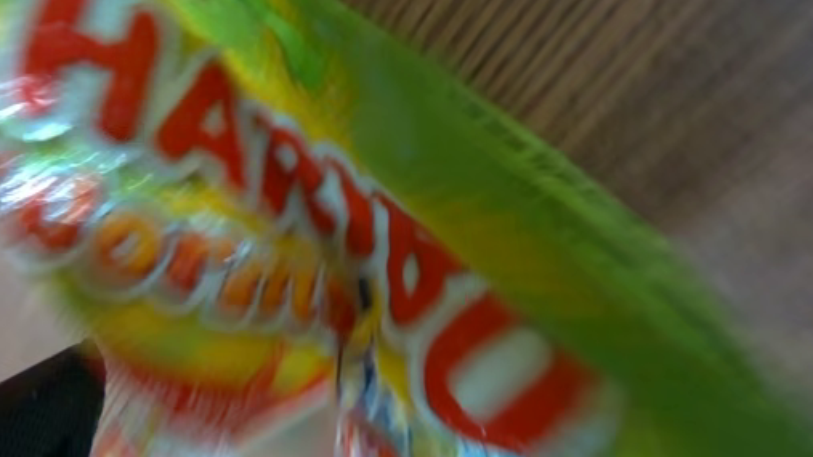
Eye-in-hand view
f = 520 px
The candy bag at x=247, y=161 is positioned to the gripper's left.
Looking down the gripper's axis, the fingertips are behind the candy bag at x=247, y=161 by three centimetres.
